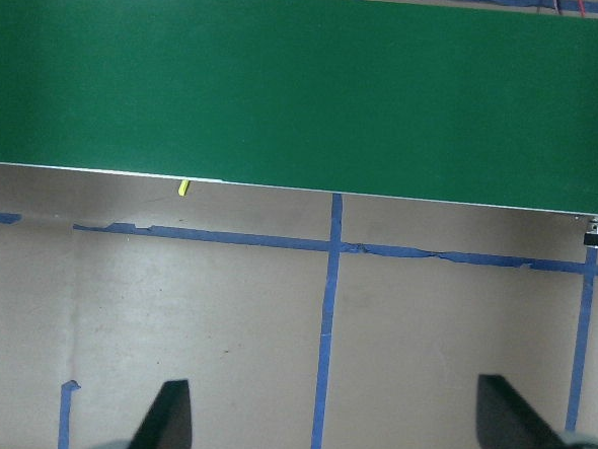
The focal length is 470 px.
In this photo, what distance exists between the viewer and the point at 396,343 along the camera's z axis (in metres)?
0.449

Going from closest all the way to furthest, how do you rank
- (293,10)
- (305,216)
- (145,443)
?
1. (145,443)
2. (293,10)
3. (305,216)

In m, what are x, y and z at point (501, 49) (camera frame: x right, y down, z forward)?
(0.156, -0.135, 0.360)

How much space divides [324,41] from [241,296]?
24.1cm

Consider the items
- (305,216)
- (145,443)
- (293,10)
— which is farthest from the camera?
(305,216)

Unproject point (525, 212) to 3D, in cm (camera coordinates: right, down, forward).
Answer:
(21.1, -1.1, 43.7)

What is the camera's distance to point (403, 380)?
0.451 metres

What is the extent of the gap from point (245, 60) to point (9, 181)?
264 mm

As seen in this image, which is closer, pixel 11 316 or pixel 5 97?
pixel 5 97

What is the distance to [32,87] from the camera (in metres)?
0.370

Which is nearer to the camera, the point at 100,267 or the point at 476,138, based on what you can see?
the point at 476,138

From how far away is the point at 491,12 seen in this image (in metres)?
0.358

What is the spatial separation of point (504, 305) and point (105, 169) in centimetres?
37.4

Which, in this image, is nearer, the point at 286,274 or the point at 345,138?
the point at 345,138

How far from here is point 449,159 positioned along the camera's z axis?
0.366 m

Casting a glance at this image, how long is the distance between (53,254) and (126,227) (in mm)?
77

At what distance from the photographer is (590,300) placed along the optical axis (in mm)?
441

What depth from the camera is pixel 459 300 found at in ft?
1.458

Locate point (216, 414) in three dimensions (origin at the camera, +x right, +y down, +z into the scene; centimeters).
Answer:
(-8.0, 18.4, 45.7)

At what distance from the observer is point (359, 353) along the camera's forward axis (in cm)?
45.0

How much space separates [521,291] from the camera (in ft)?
1.451

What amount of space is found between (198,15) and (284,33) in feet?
0.227
